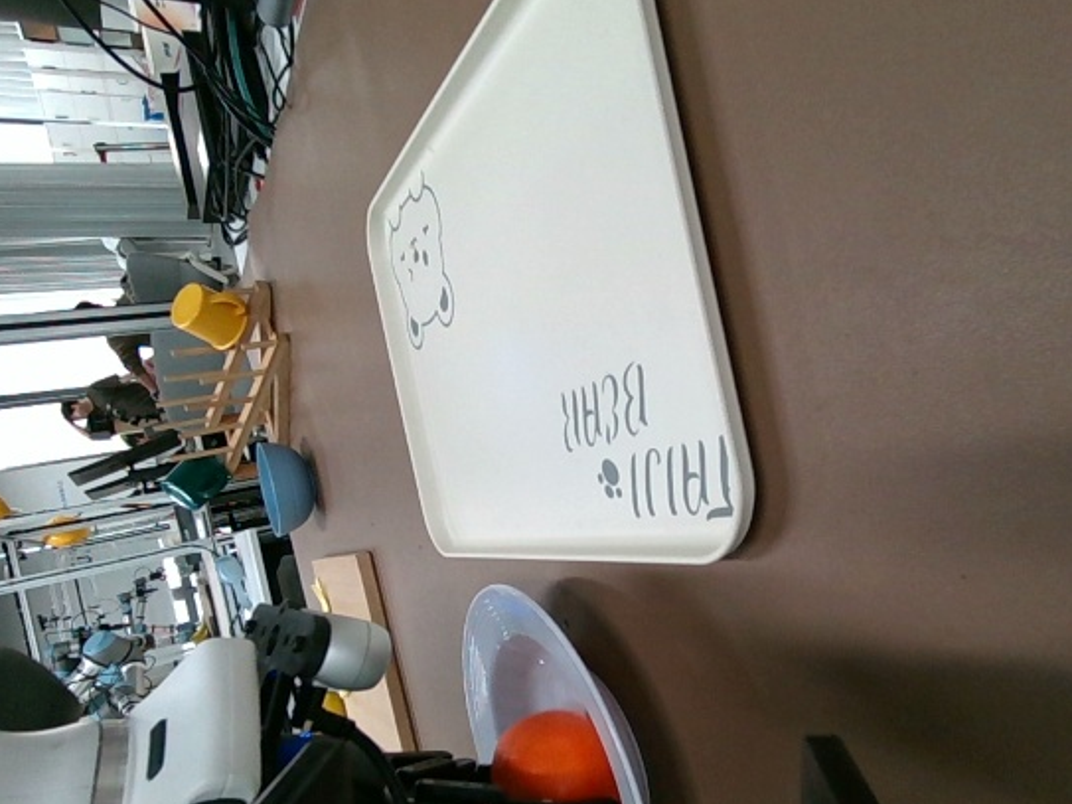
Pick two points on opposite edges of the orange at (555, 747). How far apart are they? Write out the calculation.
Real size ≈ 4.8 cm
Endpoints: (555, 710), (555, 803)
Apparent size = 803 − 710 = 93 px
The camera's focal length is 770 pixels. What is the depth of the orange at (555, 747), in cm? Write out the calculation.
Depth = focal length × real size / apparent size = 770 × 4.8 / 93 = 39.7 cm
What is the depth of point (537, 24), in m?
0.34
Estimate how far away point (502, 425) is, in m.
0.46
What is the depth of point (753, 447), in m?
0.28
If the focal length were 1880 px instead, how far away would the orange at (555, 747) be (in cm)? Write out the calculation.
Depth = focal length × real size / apparent size = 1880 × 4.8 / 93 = 97.0 cm
